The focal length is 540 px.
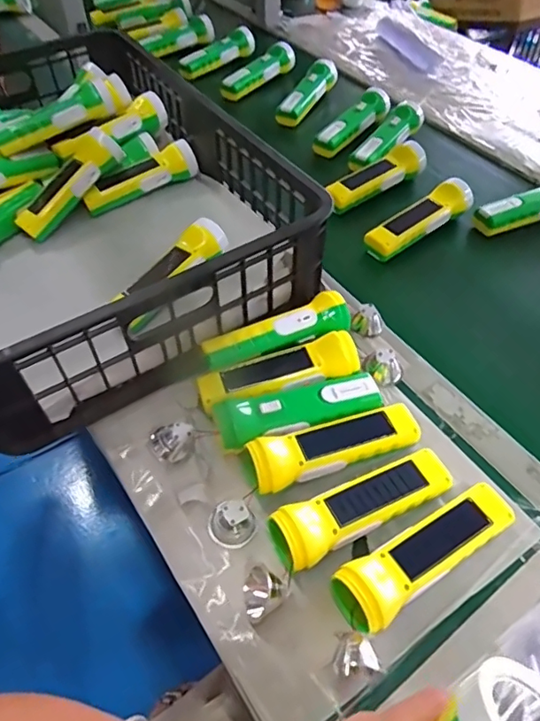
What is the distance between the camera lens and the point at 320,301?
60.0cm

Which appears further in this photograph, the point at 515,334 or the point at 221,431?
the point at 515,334

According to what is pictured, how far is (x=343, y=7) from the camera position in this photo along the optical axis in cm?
144.4

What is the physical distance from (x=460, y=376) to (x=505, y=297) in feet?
0.437

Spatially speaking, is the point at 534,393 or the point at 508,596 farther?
the point at 534,393

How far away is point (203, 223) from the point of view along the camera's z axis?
677 millimetres

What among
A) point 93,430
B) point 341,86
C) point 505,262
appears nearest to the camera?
point 93,430

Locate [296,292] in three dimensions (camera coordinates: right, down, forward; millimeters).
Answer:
(30, -77, 613)

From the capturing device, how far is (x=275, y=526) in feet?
1.487

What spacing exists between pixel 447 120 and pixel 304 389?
0.720 metres

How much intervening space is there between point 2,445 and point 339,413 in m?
0.320

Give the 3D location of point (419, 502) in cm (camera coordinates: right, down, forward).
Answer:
(13.0, 12.4, 47.1)

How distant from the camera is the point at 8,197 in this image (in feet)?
2.376

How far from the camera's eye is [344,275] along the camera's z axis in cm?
74.5

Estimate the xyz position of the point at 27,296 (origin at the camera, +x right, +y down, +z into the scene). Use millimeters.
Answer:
(-338, -89, 752)

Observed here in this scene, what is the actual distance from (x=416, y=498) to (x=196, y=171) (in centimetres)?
58.5

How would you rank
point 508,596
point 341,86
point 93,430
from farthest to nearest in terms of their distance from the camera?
point 341,86 → point 93,430 → point 508,596

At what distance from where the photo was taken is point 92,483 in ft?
4.434

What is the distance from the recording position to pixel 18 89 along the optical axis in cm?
86.4

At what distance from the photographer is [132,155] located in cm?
80.0

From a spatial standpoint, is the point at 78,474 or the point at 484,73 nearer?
the point at 484,73

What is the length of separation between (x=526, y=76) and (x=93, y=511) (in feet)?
4.508

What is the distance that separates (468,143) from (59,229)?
2.278ft
